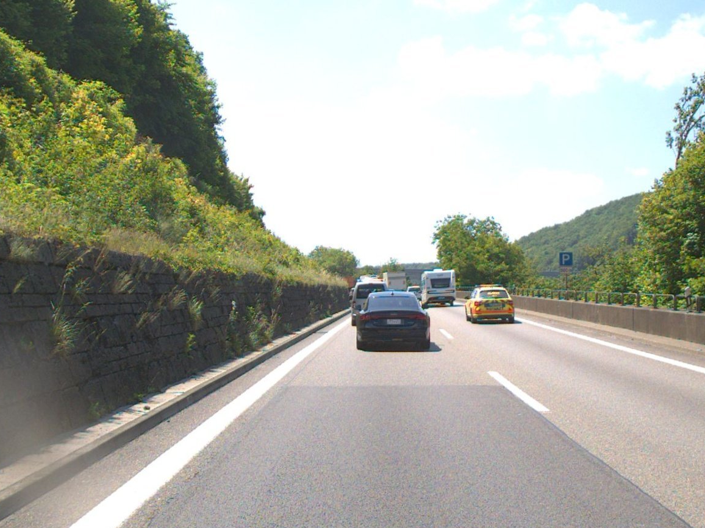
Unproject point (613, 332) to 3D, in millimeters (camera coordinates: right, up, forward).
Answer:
(8017, -2002, 30026)

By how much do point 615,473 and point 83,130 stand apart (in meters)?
20.9

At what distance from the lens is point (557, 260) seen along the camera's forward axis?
43357 millimetres

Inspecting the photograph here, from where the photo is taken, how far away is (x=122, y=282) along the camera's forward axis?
12881 millimetres

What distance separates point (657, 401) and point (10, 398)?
28.5 ft

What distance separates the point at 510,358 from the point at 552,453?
41.2 feet

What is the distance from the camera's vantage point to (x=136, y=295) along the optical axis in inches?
554

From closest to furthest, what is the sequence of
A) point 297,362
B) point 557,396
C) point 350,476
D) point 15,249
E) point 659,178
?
point 350,476 < point 15,249 < point 557,396 < point 297,362 < point 659,178

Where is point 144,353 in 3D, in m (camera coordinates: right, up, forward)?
(-2.79, -1.15, 13.33)

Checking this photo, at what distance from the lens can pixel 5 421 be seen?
8.14 m

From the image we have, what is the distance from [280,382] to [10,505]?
994cm

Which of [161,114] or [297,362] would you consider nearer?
[297,362]

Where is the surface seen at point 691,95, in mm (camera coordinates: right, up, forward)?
(17733, 8406, 51096)

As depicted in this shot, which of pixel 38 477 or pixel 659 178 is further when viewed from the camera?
pixel 659 178

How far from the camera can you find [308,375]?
17676 mm

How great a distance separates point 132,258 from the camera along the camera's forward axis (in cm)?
1447

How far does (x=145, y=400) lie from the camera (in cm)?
1223

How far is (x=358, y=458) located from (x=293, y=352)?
15.5m

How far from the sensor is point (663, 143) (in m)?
49.1

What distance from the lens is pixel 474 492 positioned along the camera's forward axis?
7277 mm

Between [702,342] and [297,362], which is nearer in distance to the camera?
[297,362]

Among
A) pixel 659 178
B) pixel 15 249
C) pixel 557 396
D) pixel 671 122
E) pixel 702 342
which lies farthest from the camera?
pixel 671 122

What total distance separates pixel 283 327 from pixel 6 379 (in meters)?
21.6
